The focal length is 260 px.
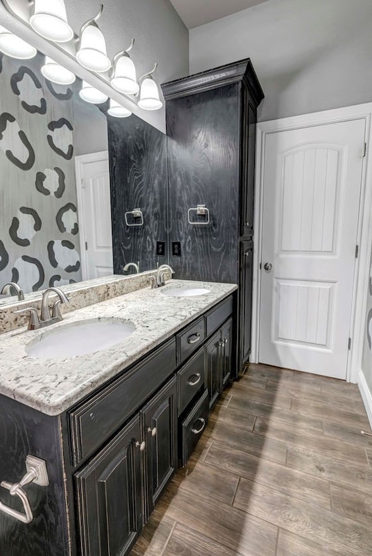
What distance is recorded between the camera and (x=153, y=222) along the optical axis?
2000 mm

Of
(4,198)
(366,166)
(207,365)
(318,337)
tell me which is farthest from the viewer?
(318,337)

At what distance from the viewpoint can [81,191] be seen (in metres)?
1.34

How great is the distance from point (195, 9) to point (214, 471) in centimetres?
327

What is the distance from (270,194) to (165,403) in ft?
5.99

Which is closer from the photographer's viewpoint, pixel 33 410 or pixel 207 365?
pixel 33 410

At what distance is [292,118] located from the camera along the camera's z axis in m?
2.00

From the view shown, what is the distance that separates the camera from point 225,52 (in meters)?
2.15

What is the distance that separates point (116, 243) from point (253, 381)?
61.5 inches

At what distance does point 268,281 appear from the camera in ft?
7.64

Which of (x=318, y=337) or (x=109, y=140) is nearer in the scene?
(x=109, y=140)

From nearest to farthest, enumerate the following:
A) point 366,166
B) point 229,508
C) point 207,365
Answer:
1. point 229,508
2. point 207,365
3. point 366,166

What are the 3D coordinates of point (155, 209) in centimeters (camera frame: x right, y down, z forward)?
(-24, -54, 200)

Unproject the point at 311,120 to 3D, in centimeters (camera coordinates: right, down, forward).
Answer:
(97, -123, 194)

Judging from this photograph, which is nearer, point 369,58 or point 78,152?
point 78,152

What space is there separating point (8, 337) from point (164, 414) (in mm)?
681

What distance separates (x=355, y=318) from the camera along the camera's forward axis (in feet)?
6.76

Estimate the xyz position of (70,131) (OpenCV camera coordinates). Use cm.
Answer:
(-56, -72, 124)

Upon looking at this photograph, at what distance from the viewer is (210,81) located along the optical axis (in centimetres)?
177

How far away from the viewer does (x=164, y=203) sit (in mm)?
2078

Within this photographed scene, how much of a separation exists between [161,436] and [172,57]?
265cm

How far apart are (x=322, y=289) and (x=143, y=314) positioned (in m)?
1.60

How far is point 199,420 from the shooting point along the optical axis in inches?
57.8
